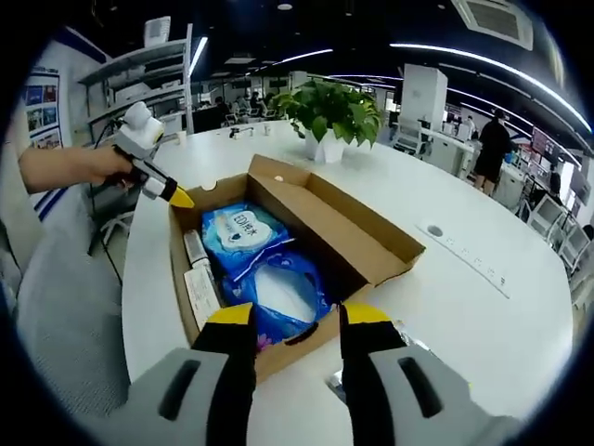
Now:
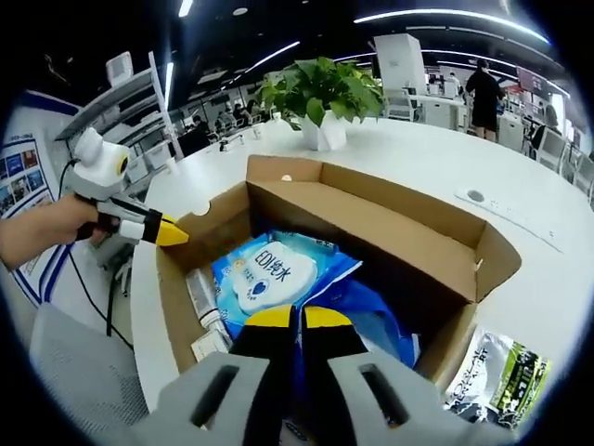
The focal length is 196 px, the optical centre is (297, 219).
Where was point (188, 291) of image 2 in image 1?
[185, 243]
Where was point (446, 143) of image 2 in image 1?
[432, 181]
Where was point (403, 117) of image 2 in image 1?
[410, 147]
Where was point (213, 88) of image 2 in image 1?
[237, 72]
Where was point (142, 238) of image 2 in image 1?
[160, 195]
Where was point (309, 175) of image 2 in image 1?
[298, 180]
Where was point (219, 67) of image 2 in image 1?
[249, 53]
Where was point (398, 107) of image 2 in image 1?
[408, 137]
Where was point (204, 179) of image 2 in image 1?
[211, 159]
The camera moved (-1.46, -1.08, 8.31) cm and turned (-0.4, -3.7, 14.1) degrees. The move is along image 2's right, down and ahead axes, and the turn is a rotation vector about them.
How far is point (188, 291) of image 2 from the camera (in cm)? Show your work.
Match in image 1: (185, 243)
Lens distortion: too large to triangulate
Depth ≈ 20.6 cm
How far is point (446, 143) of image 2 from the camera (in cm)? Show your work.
Match in image 1: (432, 181)
Lens distortion: too large to triangulate
Depth ≈ 47.9 cm
